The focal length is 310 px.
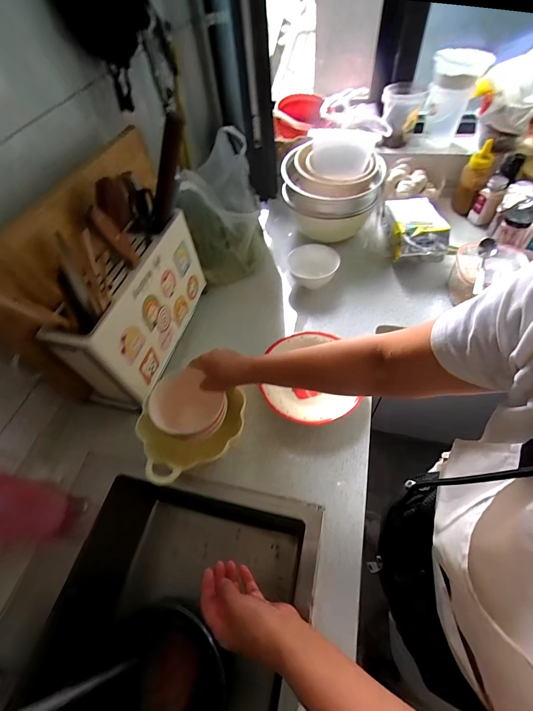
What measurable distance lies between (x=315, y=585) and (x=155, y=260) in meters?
0.60

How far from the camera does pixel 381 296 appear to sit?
2.552 feet

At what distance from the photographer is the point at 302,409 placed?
58.4cm

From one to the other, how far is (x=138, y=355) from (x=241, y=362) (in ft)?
0.72

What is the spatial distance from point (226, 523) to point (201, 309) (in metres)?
0.54

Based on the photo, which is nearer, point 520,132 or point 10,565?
point 10,565

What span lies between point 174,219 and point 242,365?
0.36m

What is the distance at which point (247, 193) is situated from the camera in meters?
0.74

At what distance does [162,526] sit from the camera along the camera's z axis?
2.152ft

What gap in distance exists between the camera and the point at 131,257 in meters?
0.52

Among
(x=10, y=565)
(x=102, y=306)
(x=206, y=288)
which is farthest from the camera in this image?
(x=206, y=288)

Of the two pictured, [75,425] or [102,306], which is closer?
[102,306]

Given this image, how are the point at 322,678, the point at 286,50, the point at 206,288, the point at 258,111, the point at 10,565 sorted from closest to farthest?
1. the point at 322,678
2. the point at 10,565
3. the point at 258,111
4. the point at 206,288
5. the point at 286,50

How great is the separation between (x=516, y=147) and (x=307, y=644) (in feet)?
4.04

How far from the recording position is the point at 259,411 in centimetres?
60.0

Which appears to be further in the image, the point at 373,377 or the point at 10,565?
the point at 10,565

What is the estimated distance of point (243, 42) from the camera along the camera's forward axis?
555 mm

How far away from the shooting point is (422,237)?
74.7 centimetres

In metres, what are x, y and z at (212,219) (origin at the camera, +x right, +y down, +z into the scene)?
(-0.131, -0.331, 0.762)

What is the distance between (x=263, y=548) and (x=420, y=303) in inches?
25.90

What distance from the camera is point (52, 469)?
577 millimetres

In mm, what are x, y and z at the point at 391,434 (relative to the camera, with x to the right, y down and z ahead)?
(503, 315, 1258)

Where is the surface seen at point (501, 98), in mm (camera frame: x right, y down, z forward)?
(595, -653, 796)
